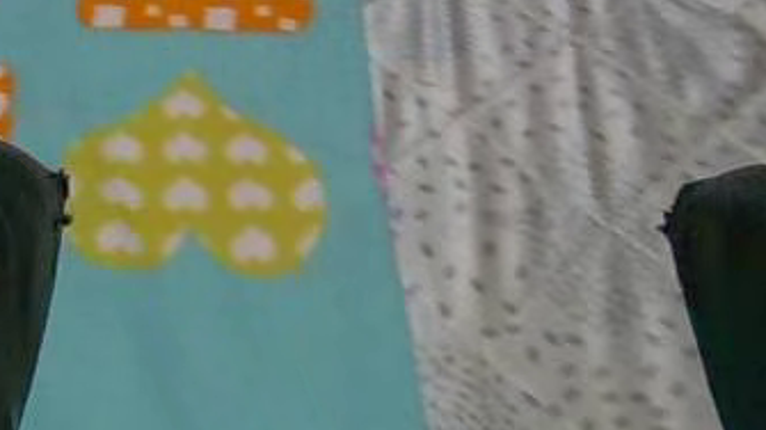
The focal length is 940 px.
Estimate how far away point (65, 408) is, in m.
0.376
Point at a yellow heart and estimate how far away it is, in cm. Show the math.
Position in the image: (181, 170)
Opposite edges: (66, 166), (322, 183)
Size in pixels = √((322 - 66)² + (183 - 166)²) = 257 px
True size ≈ 12.5 cm
Distance from the camera = focal length × true size / size in pixels = 940 × 12.5 / 257 = 45.7 cm
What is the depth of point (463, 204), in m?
0.463
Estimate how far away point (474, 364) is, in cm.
40.8
